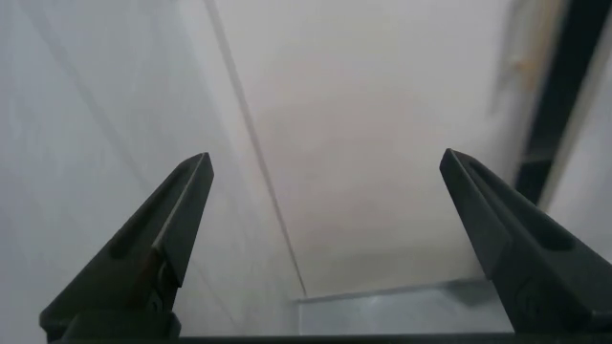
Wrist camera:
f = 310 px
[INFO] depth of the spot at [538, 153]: 18 inches.
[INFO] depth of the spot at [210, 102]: 14 inches.
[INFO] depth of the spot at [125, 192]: 9 inches.
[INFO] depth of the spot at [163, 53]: 12 inches.
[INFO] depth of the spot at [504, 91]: 16 inches.
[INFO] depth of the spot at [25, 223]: 6 inches.
